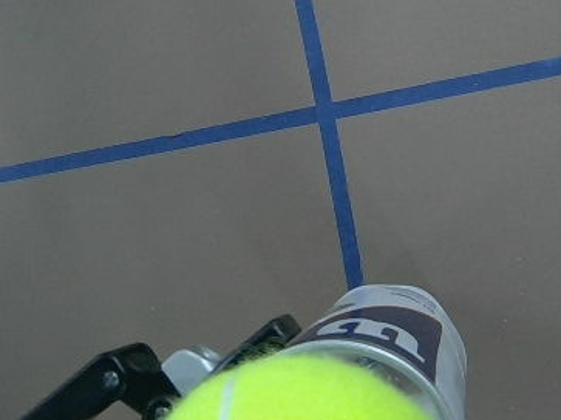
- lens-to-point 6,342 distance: 47 centimeters
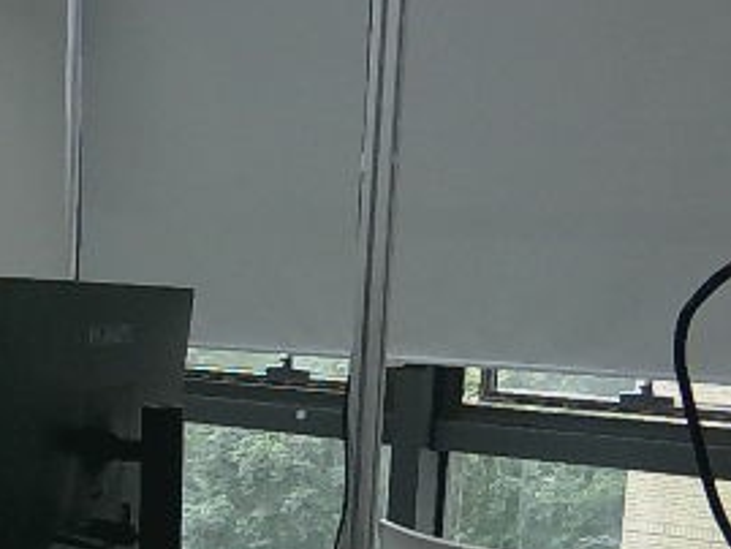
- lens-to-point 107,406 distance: 120 centimeters
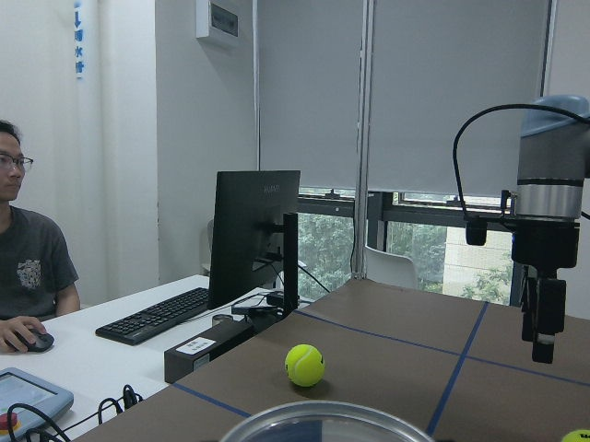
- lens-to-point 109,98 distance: 230 centimeters
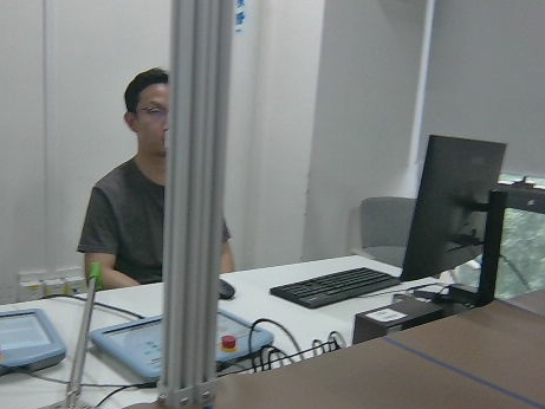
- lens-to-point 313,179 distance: 260 centimeters
